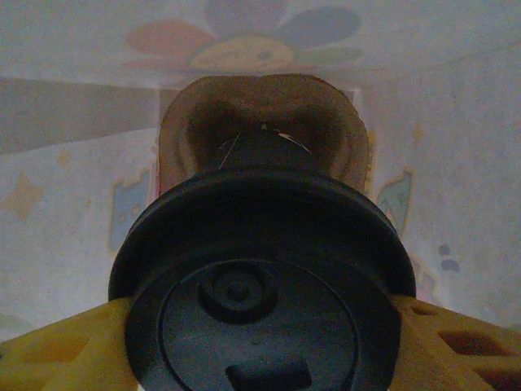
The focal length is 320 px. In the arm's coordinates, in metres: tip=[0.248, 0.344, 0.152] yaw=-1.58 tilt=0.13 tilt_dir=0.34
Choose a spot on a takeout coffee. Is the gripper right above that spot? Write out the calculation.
Takeout coffee: at (260, 278)
Spot straight below the gripper: (261, 317)
Gap right in the picture ≈ 0.001 m
Gap up in the picture ≈ 0.022 m
Picture right, in the arm's axes = (cos(yaw), sin(yaw)) = (cos(-1.58), sin(-1.58)) = (-0.009, -1.000)
Picture up, in the arm's axes = (-sin(yaw), cos(yaw)) = (1.000, -0.009)
Move = gap right × picture right + gap up × picture up = 0.001 × (-0.009, -1.000) + 0.022 × (1.000, -0.009) = (0.022, -0.001) m
New position = tip + move = (0.248, 0.344) + (0.022, -0.001) = (0.270, 0.343) m
Length of the move = √(0.022² + (-0.001)²) = 0.022 m
Lined up (within 0.02 m)? 0.022 ≥ 0.02, so no
